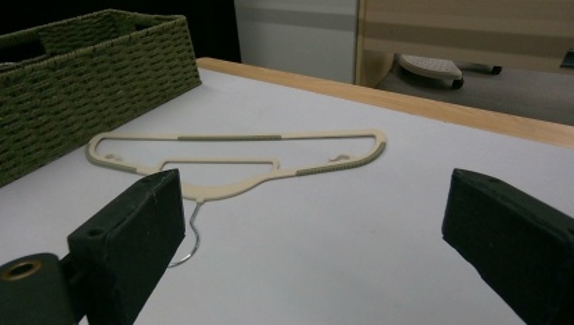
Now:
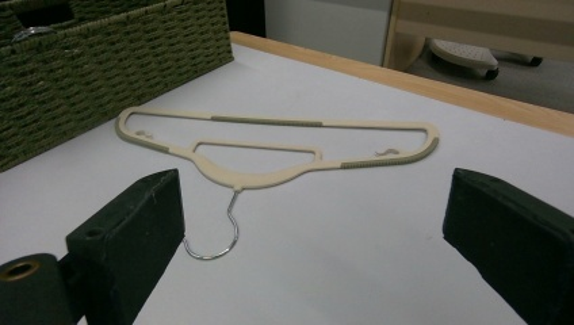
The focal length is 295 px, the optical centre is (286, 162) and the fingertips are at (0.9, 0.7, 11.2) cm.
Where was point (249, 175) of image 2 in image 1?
[211, 187]
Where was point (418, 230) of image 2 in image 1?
[374, 227]
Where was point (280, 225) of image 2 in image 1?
[239, 230]
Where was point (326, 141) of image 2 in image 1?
[284, 152]
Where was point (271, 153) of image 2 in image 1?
[232, 167]
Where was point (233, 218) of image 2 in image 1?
[195, 228]
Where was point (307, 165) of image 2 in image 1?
[265, 175]
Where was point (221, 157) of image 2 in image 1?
[185, 174]
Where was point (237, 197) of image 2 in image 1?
[199, 209]
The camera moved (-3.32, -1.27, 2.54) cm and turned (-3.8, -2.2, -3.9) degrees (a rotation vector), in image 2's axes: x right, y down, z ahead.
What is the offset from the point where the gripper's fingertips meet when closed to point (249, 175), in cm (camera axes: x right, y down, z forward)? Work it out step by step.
Match in image 1: (211, 187)
Lens distortion: small
Without the rotation = (211, 187) rotated by (3.8, 2.2, 3.9) degrees = (222, 163)
Disparity in x = 222 - 249 = -27 px
Pixels from centre = 222 - 286 = -64 px
Depth = (focal length * move right - pixels from centre * move ahead) / disparity = (295 * (-3.32) - (-64) * 2.54) / (-27) = (-979.4 - (-162.56)) / (-27) = -816.84 / (-27) = 30.3 cm
Right of the camera = (x - centre x) * depth / focal length = (249 - 286) * 30.3 / 295 = -3.8 cm
Down from the camera = (y - centre y) * depth / focal length = (175 - 162) * 30.3 / 295 = 1.3 cm
From the fingertips = (right, down, depth) - fingertips = (-3.8, 1.3, 30.3) - (0.9, 0.7, 11.2) = (-4.7, 0.6, 19.1) cm
Between the fingers? no
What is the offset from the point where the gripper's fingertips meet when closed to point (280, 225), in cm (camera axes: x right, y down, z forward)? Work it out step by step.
Match in image 1: (239, 230)
Lens distortion: small
Without the rotation = (239, 230) rotated by (3.8, 2.2, 3.9) degrees = (247, 206)
Disparity in x = 247 - 280 = -33 px
Pixels from centre = 247 - 286 = -39 px
Depth = (focal length * move right - pixels from centre * move ahead) / disparity = (295 * (-3.32) - (-39) * 2.54) / (-33) = (-979.4 - (-99.06)) / (-33) = -880.34 / (-33) = 26.7 cm
Right of the camera = (x - centre x) * depth / focal length = (280 - 286) * 26.7 / 295 = -0.5 cm
Down from the camera = (y - centre y) * depth / focal length = (225 - 162) * 26.7 / 295 = 5.7 cm
From the fingertips = (right, down, depth) - fingertips = (-0.5, 5.7, 26.7) - (0.9, 0.7, 11.2) = (-1.4, 5.0, 15.5) cm
Between the fingers? no
